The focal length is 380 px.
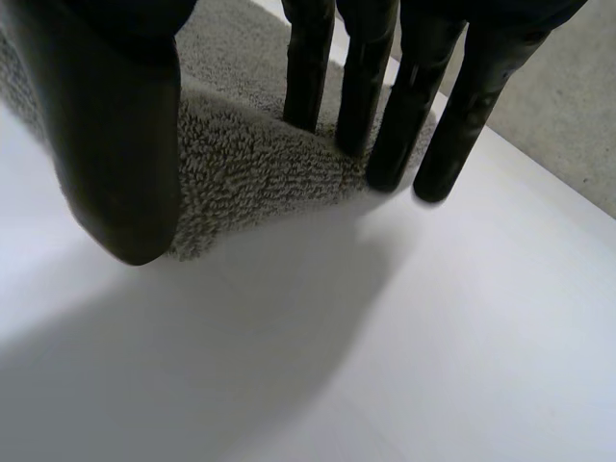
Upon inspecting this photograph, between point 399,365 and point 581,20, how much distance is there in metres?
0.507

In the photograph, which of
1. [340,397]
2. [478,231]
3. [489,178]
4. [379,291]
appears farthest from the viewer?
[489,178]

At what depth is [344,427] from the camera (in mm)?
174

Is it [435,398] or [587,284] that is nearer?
[435,398]

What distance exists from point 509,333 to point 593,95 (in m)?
0.404

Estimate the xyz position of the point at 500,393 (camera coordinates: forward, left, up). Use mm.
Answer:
(221, -115, -97)

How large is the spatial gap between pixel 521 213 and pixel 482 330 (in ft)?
0.657

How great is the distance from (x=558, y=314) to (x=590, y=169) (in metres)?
0.329

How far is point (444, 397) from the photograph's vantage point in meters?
0.206

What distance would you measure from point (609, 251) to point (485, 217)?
0.581ft

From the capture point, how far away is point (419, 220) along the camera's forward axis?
0.978 feet

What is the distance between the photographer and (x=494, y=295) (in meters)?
0.270

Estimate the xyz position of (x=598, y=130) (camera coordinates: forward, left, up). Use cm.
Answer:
(48.9, -38.3, 12.7)

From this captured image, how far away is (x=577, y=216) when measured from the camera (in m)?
0.449

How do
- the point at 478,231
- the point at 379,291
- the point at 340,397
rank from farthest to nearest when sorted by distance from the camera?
the point at 478,231, the point at 379,291, the point at 340,397

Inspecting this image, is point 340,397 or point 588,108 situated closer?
point 340,397

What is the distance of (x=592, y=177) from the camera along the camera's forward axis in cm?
50.9

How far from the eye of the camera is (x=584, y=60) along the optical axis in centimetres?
47.2

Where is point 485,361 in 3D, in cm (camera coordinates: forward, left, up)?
(23.0, -11.0, -8.2)

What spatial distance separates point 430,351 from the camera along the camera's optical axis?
21.9 cm

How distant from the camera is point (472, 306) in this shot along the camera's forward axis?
255mm

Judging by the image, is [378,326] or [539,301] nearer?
[378,326]
